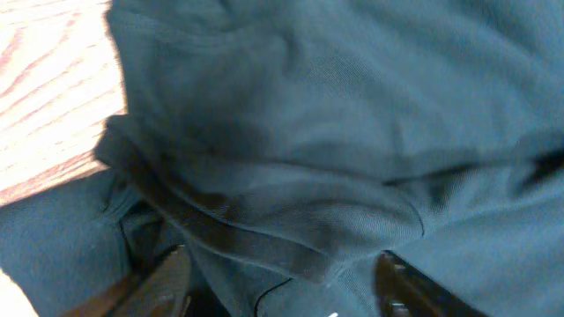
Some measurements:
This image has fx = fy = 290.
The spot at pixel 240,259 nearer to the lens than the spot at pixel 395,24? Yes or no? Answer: Yes
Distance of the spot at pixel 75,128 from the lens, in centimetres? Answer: Around 16.3 centimetres
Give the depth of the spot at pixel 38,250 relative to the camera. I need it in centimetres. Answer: Around 17.1 centimetres
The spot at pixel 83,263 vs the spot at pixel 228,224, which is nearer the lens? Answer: The spot at pixel 228,224
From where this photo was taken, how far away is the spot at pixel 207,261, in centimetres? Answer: Around 16.3 centimetres
